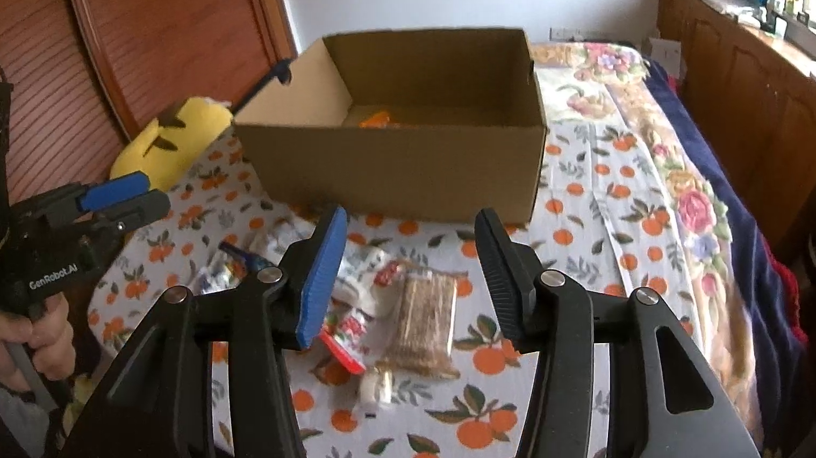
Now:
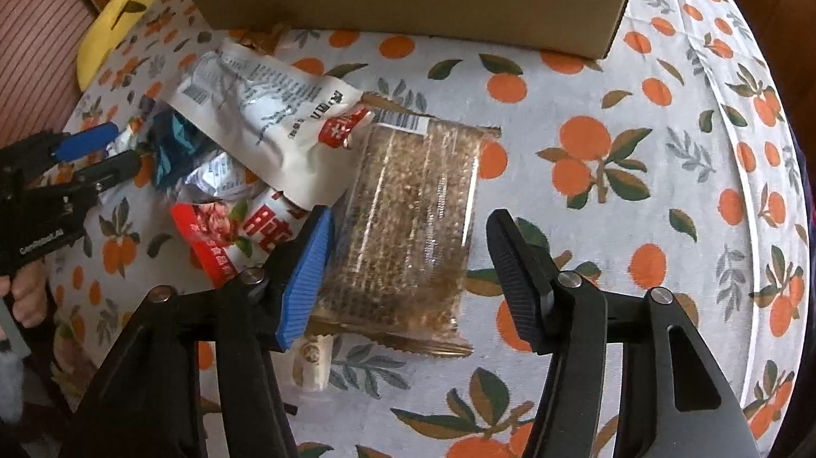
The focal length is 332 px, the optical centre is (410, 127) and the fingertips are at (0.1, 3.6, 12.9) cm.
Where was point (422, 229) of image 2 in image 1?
[433, 319]
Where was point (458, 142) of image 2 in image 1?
[446, 281]
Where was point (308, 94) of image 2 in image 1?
[361, 257]
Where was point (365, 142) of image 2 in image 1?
[401, 284]
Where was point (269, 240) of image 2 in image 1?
[355, 332]
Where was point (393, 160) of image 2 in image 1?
[417, 291]
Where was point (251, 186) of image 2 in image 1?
[339, 307]
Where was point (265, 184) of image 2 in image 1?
[350, 306]
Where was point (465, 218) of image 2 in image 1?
[451, 315]
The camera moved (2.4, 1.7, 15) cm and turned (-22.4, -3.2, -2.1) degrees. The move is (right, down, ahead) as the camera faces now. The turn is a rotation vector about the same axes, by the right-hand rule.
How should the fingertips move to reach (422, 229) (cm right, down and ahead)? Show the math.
Match in image 1: (433, 319)
Lens distortion: too large to triangulate
Depth ≈ 10.8 cm
Right of the camera = (x - centre x) * depth / focal length = (422 - 410) * 10.8 / 332 = 0.4 cm
Down from the camera = (y - centre y) * depth / focal length = (229 - 127) * 10.8 / 332 = 3.3 cm
Offset = (right, down, depth) - fingertips = (0.4, 3.3, 10.8) - (0.1, 3.6, 12.9) = (0.3, -0.3, -2.1) cm
Between the fingers? yes
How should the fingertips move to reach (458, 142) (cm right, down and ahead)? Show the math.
Match in image 1: (446, 281)
Lens distortion: small
Without the rotation = (446, 281) rotated by (22.4, 3.2, 2.1) degrees = (458, 143)
Parallax in y = 143 - 142 = 1 px, too small to triangulate
Depth ≈ 12.7 cm
Right of the camera = (x - centre x) * depth / focal length = (458 - 410) * 12.7 / 332 = 1.8 cm
Down from the camera = (y - centre y) * depth / focal length = (142 - 127) * 12.7 / 332 = 0.6 cm
Offset = (right, down, depth) - fingertips = (1.8, 0.6, 12.7) - (0.1, 3.6, 12.9) = (1.7, -3.0, -0.2) cm
Between the fingers? no
